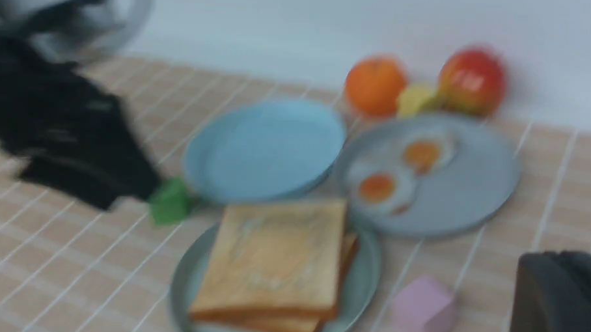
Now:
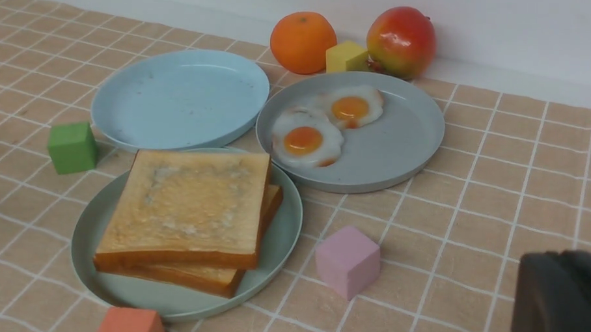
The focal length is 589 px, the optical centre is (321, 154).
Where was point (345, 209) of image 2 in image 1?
[419, 258]
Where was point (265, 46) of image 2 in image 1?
[337, 91]
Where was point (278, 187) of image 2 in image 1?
[355, 235]
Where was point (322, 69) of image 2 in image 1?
[395, 110]
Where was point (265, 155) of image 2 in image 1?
[340, 205]
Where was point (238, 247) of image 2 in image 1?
[317, 300]
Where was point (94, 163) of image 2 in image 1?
[187, 214]
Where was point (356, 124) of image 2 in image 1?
[428, 168]
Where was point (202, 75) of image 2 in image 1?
[279, 124]
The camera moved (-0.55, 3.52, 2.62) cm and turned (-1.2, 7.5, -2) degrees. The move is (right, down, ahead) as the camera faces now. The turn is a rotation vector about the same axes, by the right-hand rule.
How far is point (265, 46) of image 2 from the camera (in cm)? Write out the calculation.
Match in image 1: (337, 91)
Lens distortion: small
With the camera's turn undone = (337, 91) rotated by (1.2, -7.5, 2) degrees = (262, 77)
Shift in y = 77 − 46 = 31 px
Pixels from centre = 77 − 154 = -77 px
Depth = (focal length × move down − pixels from centre × move ahead) ÷ shift = (589 × 3.52 − (-77) × 2.62) ÷ 31 = (2073.28 − (-201.74)) ÷ 31 = 2275.02 ÷ 31 = 73.4 cm
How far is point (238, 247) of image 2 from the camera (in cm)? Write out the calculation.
Match in image 1: (317, 300)
Lens distortion: small
With the camera's turn undone = (317, 300) rotated by (1.2, -7.5, 2) degrees = (235, 287)
Shift in y = 287 − 247 = 40 px
Pixels from centre = 287 − 154 = 133 px
Depth = (focal length × move down − pixels from centre × move ahead) ÷ shift = (589 × 3.52 − 133 × 2.62) ÷ 40 = (2073.28 − 348.46) ÷ 40 = 1724.82 ÷ 40 = 43.1 cm
